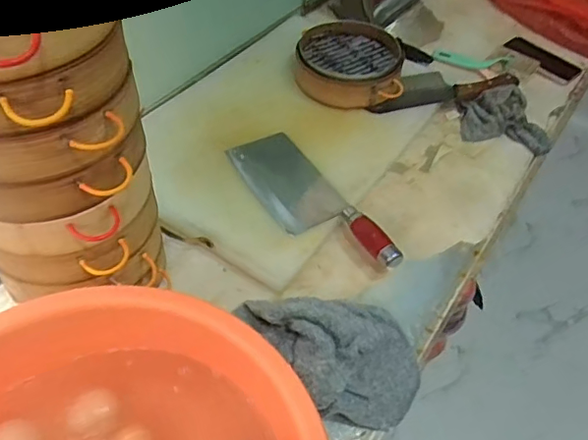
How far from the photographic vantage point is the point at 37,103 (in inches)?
15.35

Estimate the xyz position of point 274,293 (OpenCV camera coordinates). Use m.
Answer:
(-0.023, 0.088, 0.657)

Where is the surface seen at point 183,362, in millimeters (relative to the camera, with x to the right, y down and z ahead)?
(-103, 133, 507)

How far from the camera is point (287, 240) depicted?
0.70 metres

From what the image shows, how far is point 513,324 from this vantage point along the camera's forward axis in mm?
1466

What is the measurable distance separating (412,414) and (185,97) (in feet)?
3.25

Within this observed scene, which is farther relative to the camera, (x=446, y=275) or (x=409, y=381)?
(x=446, y=275)

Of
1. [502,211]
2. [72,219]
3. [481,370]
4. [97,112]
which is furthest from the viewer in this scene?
[481,370]

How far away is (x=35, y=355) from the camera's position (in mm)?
493

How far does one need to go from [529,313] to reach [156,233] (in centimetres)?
118.7

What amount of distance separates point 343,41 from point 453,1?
1.496 ft

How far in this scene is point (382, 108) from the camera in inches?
35.82

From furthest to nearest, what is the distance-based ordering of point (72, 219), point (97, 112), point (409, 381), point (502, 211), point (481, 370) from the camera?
point (481, 370) > point (502, 211) > point (409, 381) > point (72, 219) > point (97, 112)

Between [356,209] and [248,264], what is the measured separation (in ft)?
0.53

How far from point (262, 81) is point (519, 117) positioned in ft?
1.39

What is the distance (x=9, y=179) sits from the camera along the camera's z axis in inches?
17.20

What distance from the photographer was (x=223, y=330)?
0.48 m

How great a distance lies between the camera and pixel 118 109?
0.46 metres

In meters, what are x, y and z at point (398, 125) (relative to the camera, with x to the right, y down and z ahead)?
(0.167, -0.151, 0.870)

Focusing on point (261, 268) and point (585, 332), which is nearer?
point (261, 268)

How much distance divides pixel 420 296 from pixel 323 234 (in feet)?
0.47

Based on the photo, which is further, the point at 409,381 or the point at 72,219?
the point at 409,381

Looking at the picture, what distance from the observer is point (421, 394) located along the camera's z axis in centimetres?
139.9
